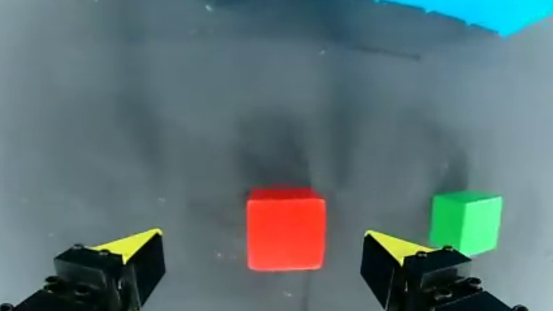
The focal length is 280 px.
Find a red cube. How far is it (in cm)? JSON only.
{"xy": [284, 217], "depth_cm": 10.0}
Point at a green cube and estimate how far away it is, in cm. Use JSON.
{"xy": [463, 217], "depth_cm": 10.1}
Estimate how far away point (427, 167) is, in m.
0.129
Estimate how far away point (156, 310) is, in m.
0.126
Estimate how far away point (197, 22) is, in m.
0.132
